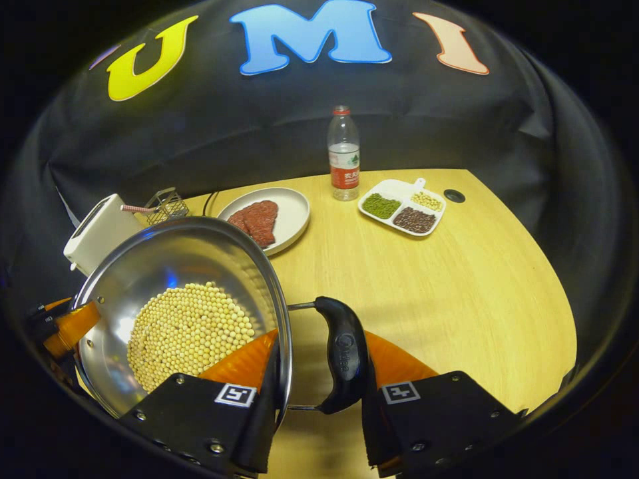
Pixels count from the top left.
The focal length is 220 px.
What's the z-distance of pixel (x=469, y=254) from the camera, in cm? About 30.5 cm.
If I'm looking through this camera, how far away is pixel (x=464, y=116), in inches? Depth: 15.0 in.
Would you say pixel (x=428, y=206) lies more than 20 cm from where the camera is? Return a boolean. True
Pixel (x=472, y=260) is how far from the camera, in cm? About 29.6 cm.
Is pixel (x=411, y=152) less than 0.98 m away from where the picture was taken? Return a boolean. True
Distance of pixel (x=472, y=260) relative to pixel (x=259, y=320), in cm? roughly 34.1 cm
